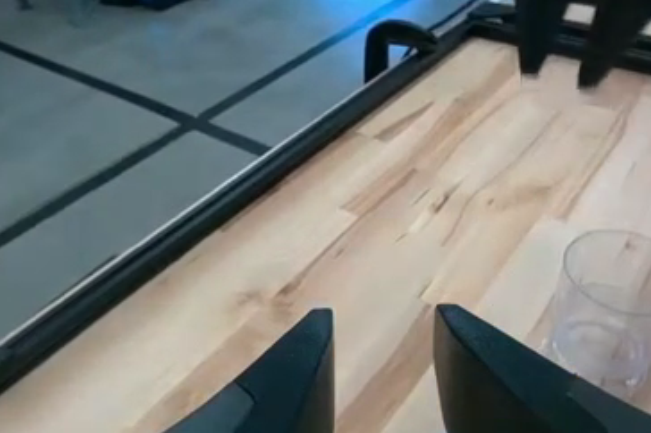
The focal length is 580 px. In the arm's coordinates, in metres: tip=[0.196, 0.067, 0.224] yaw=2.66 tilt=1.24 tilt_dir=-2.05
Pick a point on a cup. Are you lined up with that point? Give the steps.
Cup: pixel (630, 299)
Going straight down, the gripper lands: below the image
Gap right in the image ≈ 0.215 m
Gap up in the image ≈ 0.231 m
Image right, in the arm's axes = (cos(yaw), sin(yaw)) = (cos(2.66), sin(2.66)) = (-0.886, 0.463)
Image up, in the arm's axes = (-sin(yaw), cos(yaw)) = (-0.463, -0.886)
Move = gap right × image right + gap up × image up = 0.215 × (-0.886, 0.463) + 0.231 × (-0.463, -0.886) = (-0.297, -0.105) m
New position = tip + move = (0.196, 0.067) + (-0.297, -0.105) = (-0.101, -0.038) m
Distance to move = √((-0.297)² + (-0.105)²) = 0.315 m
Lined up (within 0.02 m)? 0.315 ≥ 0.02, so no
